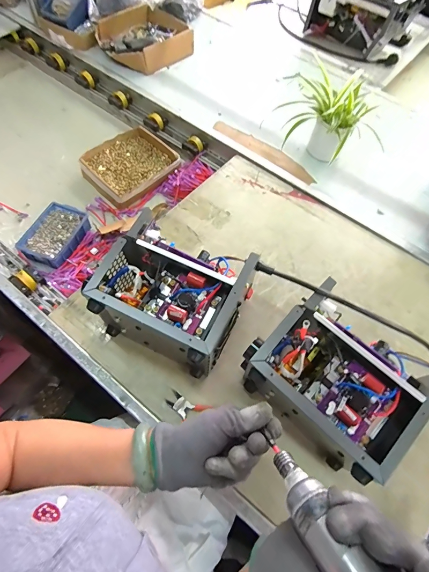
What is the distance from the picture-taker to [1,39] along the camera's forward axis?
1122 millimetres

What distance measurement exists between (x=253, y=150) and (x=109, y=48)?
575 mm

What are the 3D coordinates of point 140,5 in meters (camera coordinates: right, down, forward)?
(-0.248, -0.937, 1.074)

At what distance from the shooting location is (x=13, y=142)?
3.084 feet

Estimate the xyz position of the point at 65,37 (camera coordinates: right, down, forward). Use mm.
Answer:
(-467, -778, 1007)

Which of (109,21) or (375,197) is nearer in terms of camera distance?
(375,197)

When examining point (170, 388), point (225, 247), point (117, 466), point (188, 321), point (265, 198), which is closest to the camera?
point (117, 466)

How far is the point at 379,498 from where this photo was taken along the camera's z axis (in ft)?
1.615

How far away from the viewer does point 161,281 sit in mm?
523

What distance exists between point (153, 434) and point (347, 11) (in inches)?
54.59

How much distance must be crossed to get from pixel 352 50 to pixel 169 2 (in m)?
0.667

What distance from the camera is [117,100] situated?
98.0cm

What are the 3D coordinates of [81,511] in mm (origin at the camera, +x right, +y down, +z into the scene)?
(-111, 188, 270)

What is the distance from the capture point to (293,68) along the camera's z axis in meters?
1.106

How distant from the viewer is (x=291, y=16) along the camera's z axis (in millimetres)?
1224

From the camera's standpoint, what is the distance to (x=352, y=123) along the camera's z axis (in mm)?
766

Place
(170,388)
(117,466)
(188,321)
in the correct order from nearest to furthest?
(117,466)
(188,321)
(170,388)

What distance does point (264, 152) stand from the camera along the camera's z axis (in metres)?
0.860

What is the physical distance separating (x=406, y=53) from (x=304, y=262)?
1.071 meters

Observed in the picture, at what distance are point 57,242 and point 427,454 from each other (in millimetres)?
829

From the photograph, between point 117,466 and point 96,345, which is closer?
point 117,466

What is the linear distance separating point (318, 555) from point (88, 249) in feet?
2.323

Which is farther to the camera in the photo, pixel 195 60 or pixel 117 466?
pixel 195 60
